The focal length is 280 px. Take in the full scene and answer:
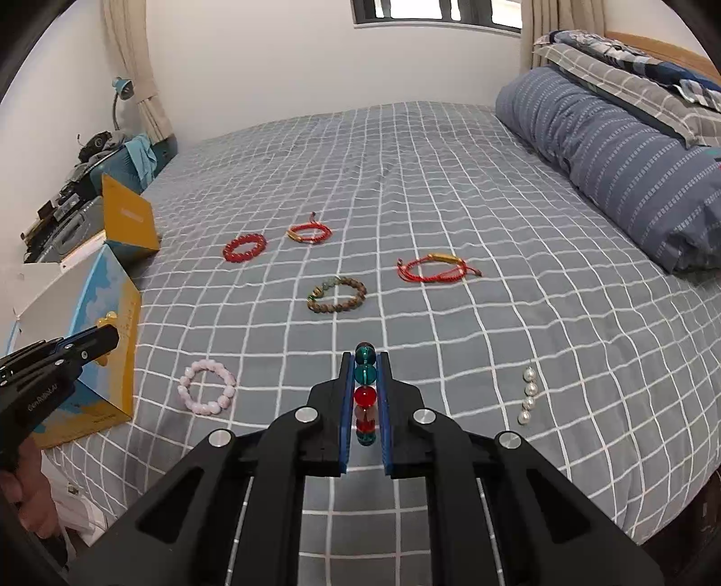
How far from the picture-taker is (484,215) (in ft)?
1.37

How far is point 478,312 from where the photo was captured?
276 millimetres

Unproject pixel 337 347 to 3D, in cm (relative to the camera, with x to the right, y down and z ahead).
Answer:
(-2.9, 5.2, 26.4)

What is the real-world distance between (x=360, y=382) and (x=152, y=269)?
517 mm

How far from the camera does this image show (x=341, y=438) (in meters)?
0.07

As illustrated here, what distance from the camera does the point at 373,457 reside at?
18.9cm

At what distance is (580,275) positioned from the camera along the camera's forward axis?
286 millimetres

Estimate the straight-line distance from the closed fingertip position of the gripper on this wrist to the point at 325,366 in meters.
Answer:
0.13

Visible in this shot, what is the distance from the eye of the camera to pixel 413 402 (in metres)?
0.08

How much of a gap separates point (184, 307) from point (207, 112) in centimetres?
117.6

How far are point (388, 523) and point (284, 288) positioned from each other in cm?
27.6

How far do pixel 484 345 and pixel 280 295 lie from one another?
0.766ft

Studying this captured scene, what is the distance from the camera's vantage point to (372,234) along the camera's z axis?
0.40 metres

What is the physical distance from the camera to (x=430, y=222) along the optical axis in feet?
1.36

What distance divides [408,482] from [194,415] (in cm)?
21.3

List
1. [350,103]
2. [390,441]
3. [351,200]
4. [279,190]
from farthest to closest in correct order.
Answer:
1. [350,103]
2. [279,190]
3. [351,200]
4. [390,441]

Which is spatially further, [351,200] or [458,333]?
[351,200]

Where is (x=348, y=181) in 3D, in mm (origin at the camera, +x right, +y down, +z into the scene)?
(-44, -245, 573)

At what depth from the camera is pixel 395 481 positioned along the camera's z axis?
0.566 ft

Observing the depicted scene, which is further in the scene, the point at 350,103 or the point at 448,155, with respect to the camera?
the point at 350,103

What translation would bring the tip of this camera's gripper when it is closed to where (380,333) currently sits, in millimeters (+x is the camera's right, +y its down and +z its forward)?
(11, 3, 143)

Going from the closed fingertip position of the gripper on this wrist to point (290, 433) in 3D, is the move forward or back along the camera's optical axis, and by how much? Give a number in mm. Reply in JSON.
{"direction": "back", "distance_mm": 65}

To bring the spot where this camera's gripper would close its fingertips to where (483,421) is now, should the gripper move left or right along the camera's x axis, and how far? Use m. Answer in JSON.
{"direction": "right", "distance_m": 0.095}

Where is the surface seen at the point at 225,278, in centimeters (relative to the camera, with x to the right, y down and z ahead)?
(-20.6, -2.1, 36.4)

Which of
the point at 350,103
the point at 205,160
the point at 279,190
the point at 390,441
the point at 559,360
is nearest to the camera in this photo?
the point at 390,441

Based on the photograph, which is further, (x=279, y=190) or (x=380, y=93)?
(x=380, y=93)

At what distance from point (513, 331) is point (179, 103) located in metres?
1.55
